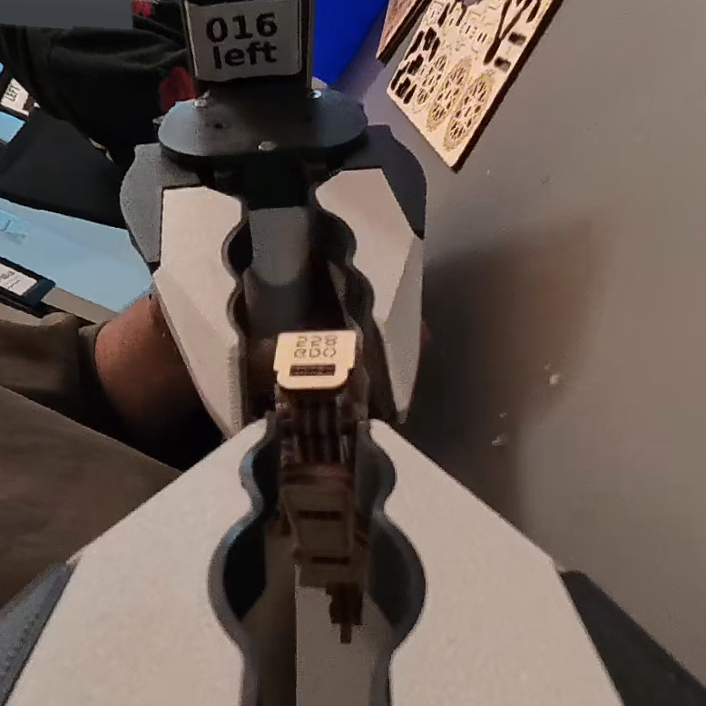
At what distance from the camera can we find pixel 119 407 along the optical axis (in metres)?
0.456

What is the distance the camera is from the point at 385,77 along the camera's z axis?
0.503 metres

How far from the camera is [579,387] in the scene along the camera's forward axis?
0.619 feet

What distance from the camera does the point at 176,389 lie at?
0.436m

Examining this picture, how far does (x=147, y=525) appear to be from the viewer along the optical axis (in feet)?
0.318

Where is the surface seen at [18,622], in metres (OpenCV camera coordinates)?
(-0.039, 0.032, 0.079)

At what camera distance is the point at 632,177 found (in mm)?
210

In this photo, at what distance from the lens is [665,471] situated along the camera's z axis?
0.498 ft

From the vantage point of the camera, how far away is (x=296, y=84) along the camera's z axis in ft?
0.954

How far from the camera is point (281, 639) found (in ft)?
0.936

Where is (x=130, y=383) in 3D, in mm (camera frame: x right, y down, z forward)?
(-139, 24, 447)

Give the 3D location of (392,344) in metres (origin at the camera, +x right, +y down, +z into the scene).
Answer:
(0.009, 0.001, 0.193)
